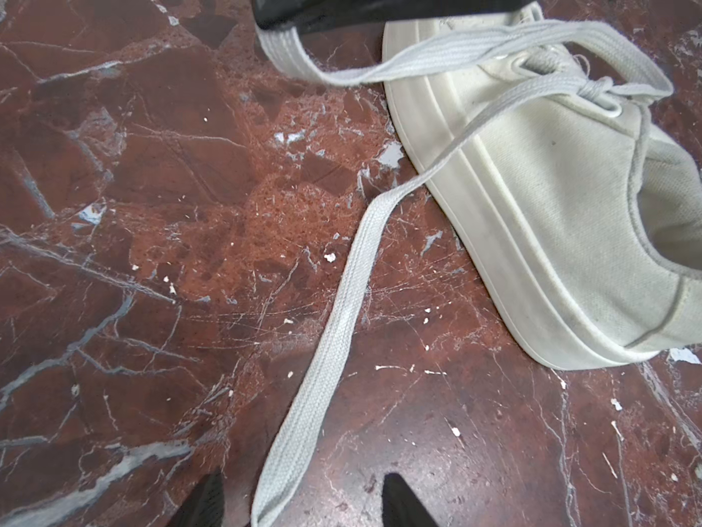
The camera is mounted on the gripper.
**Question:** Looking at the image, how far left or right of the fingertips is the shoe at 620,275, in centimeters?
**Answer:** About 14.5 cm right, I think.

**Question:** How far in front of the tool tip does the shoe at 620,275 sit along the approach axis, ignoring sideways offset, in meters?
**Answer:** Around 0.077 m to go.

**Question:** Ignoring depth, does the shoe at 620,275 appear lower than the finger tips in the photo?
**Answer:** No.

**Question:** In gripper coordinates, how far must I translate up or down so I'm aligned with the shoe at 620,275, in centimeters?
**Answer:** Go 2.9 cm up.

